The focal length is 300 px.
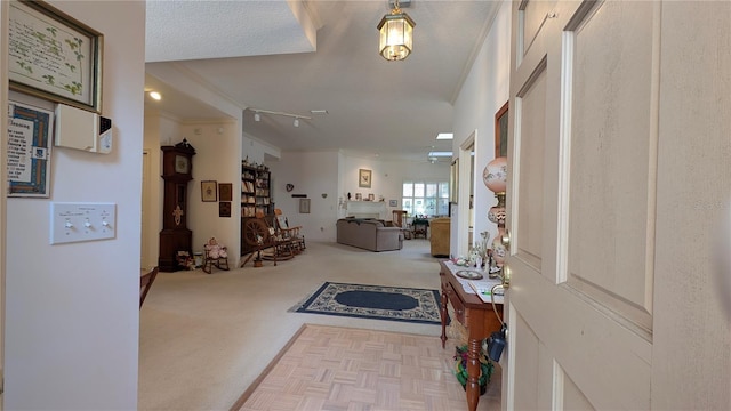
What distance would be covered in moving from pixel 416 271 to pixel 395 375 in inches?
129

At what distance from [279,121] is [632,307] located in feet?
20.4

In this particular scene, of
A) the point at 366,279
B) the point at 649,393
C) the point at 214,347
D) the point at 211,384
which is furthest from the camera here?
the point at 366,279

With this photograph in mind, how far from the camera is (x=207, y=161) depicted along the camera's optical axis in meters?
5.11

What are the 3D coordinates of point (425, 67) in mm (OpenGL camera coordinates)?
(690, 1584, -3410)

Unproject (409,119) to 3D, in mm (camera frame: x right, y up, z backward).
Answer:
(816, 1600, -5496)

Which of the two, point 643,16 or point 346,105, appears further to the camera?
point 346,105

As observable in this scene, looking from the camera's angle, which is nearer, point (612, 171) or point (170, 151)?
point (612, 171)

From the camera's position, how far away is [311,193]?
922 centimetres

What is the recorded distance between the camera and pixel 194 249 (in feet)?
16.8

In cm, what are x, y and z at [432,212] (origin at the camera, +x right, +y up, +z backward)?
(248, -28, -1101)

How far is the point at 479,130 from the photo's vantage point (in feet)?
8.95

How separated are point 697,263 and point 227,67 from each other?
4.23 meters

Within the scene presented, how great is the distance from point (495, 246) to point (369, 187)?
8.65 meters

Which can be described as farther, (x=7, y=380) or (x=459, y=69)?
(x=459, y=69)

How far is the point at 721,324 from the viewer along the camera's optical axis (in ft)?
0.90

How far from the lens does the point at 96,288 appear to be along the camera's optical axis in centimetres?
98

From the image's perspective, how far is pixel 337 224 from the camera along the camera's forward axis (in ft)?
28.9

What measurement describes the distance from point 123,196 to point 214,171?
14.5 ft

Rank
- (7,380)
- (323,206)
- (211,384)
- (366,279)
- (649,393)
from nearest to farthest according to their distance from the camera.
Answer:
(649,393) → (7,380) → (211,384) → (366,279) → (323,206)

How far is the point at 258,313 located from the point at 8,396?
7.80ft

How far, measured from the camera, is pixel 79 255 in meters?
0.93

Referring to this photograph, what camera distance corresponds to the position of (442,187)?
10852 millimetres
